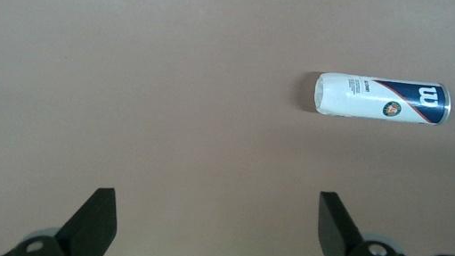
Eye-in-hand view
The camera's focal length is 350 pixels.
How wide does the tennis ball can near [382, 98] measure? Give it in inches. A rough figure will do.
About 3 in.

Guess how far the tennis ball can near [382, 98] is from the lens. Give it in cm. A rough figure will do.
About 57 cm.

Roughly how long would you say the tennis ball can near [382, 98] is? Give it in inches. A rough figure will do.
About 9 in.

